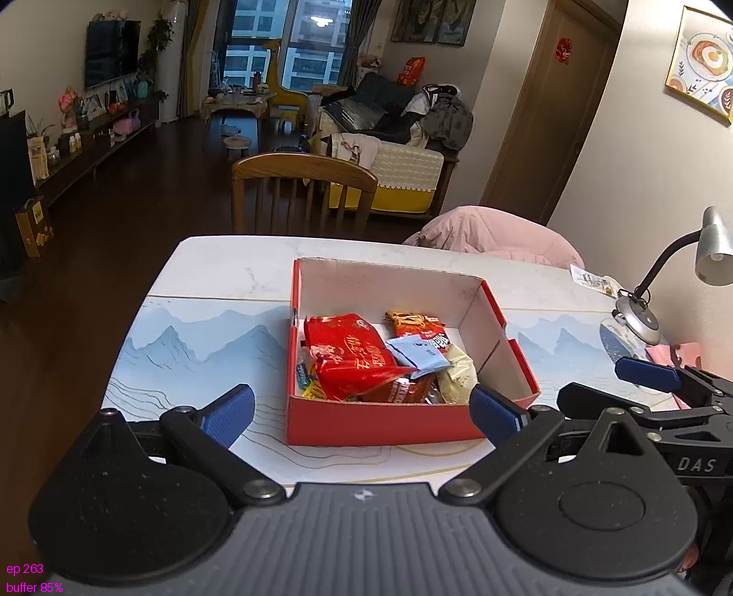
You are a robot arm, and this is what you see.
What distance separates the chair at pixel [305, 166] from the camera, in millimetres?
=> 994
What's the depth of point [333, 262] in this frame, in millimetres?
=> 459
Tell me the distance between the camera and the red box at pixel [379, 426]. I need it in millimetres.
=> 342
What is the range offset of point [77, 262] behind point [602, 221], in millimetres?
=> 448
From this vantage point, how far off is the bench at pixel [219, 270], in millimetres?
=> 564
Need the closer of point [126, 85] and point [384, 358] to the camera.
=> point [384, 358]
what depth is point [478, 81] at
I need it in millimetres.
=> 1804
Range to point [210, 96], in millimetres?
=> 2904
